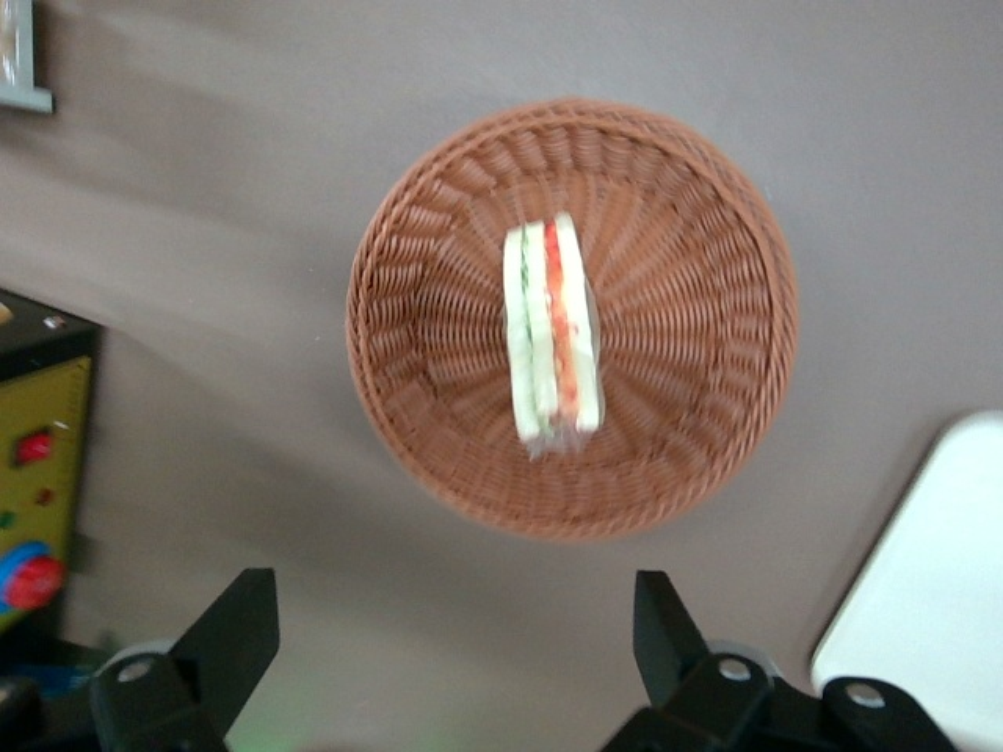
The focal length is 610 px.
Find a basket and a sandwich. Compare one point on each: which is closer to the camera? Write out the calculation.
Basket: pixel (688, 237), depth ≈ 41.2 cm
Sandwich: pixel (549, 332), depth ≈ 35.4 cm
Comparison: 35.4 < 41.2
Closer to the camera: sandwich
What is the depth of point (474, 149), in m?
0.369
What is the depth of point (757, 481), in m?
0.470
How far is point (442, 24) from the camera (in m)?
0.399
